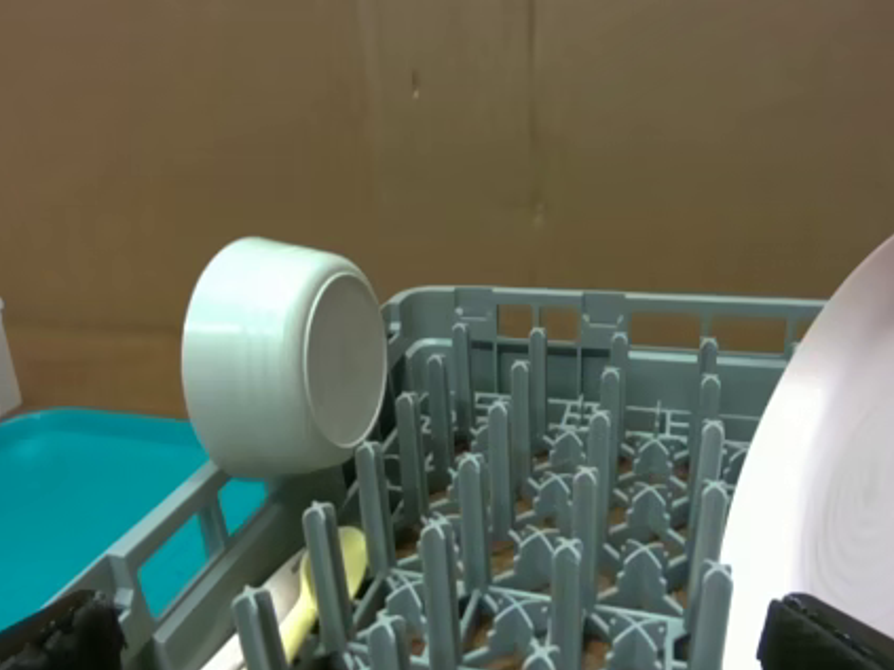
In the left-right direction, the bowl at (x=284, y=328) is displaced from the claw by 6.5 centimetres to the left.
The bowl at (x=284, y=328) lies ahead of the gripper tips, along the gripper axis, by 19.1 centimetres.
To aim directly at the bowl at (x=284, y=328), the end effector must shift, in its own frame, down.
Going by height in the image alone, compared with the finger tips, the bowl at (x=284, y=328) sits higher.
